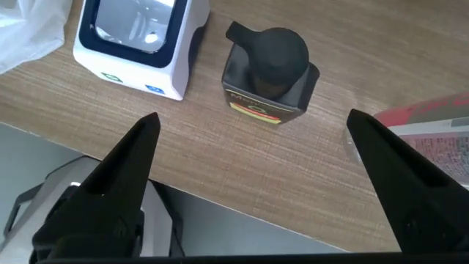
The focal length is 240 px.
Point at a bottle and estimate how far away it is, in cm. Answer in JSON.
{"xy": [271, 74], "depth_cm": 12.6}
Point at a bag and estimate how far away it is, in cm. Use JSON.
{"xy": [33, 18], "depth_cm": 22.7}
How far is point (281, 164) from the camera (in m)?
0.256
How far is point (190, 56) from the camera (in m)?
0.237
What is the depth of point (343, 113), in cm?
25.7
